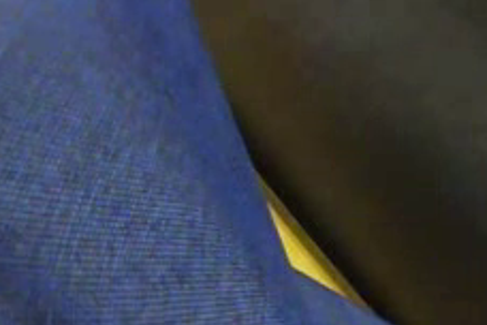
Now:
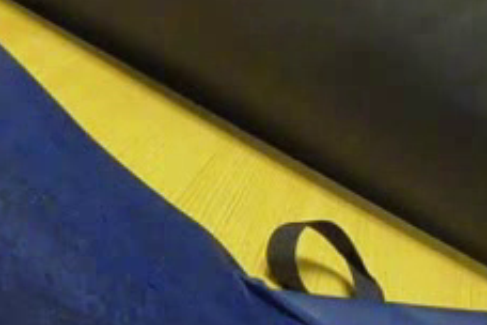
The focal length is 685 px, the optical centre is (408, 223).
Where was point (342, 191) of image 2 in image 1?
[324, 266]
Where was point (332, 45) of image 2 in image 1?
[372, 124]
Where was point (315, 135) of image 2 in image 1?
[326, 202]
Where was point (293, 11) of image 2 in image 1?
[350, 80]
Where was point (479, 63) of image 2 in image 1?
out of view
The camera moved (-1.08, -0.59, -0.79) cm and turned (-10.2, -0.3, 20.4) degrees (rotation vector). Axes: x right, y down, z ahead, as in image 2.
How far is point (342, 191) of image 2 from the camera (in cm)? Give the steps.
Match in image 1: (324, 266)
Lens distortion: too large to triangulate
Depth by eye ≈ 58.5 cm
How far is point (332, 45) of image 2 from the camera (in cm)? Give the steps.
Match in image 1: (372, 124)
Lens distortion: too large to triangulate
Depth by eye ≈ 50.6 cm
